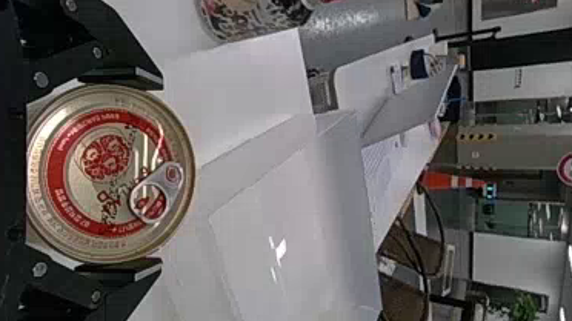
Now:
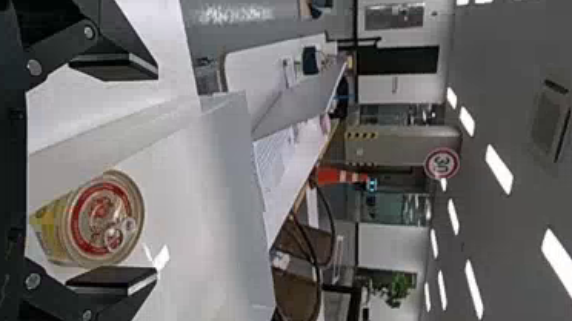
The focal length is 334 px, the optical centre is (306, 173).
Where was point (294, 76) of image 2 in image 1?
[401, 81]
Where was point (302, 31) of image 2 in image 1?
[409, 33]
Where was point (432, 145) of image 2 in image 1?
[569, 146]
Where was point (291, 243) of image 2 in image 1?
[397, 249]
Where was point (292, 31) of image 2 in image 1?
[399, 34]
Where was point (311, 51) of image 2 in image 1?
[419, 54]
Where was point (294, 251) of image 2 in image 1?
[400, 257]
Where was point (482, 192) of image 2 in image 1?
out of view
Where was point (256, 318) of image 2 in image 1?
[362, 318]
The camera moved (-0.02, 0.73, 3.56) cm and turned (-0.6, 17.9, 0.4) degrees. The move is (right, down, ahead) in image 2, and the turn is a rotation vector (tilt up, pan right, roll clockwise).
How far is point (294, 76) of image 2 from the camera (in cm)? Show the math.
Same point in image 1: (401, 81)
Lens distortion: small
With the camera's turn undone = (401, 81) rotated by (0.6, -17.9, -0.4) degrees = (294, 80)
Disparity in y = 80 - 76 = 4 px, too small to triangulate
Depth ≈ 124.8 cm
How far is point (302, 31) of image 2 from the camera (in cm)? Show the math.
Same point in image 1: (409, 33)
Lens distortion: small
With the camera's turn undone = (409, 33) rotated by (0.6, -17.9, -0.4) degrees = (301, 35)
Disparity in y = 35 - 31 = 4 px, too small to triangulate
Depth ≈ 438.0 cm
